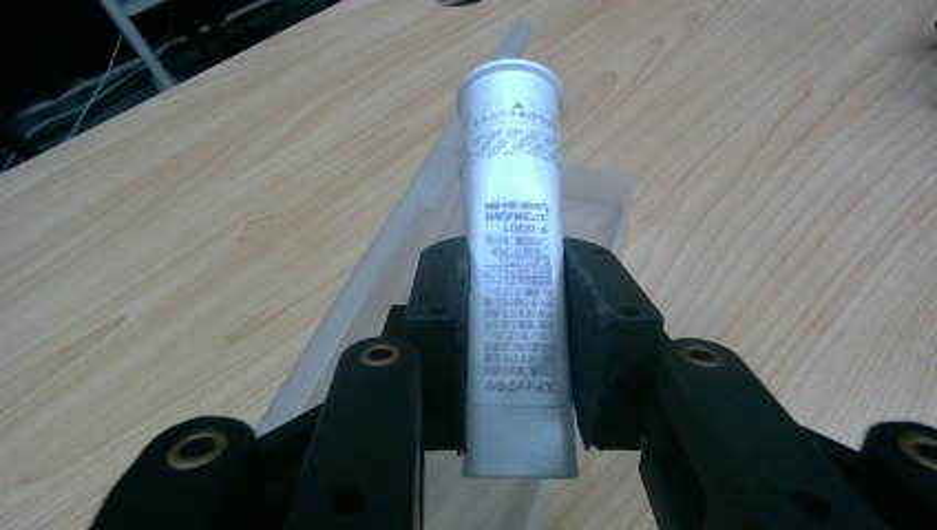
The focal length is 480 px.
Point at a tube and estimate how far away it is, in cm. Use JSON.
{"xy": [516, 266], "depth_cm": 9.8}
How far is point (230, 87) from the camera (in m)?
0.349
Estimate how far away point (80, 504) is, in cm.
17.9
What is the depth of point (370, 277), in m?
0.112
